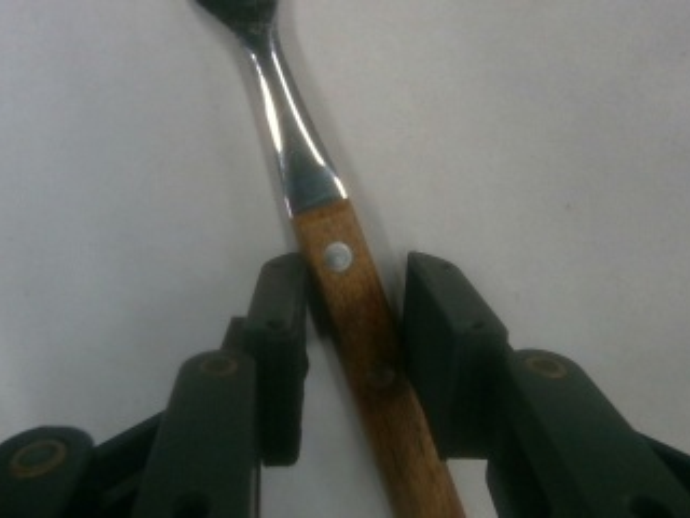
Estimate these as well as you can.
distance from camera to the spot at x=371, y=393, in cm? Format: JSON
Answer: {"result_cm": 10.1}
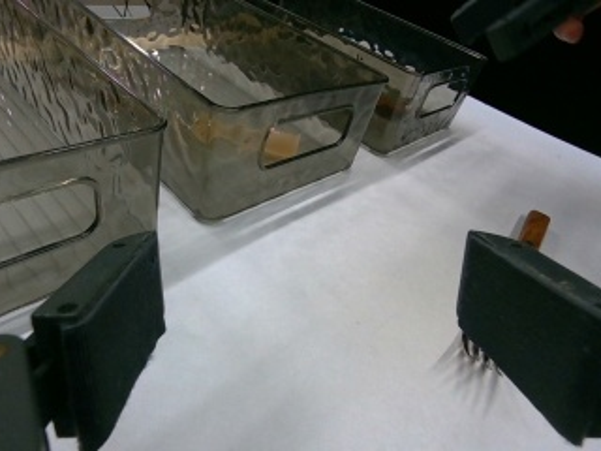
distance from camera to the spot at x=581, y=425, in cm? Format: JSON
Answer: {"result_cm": 7.3}
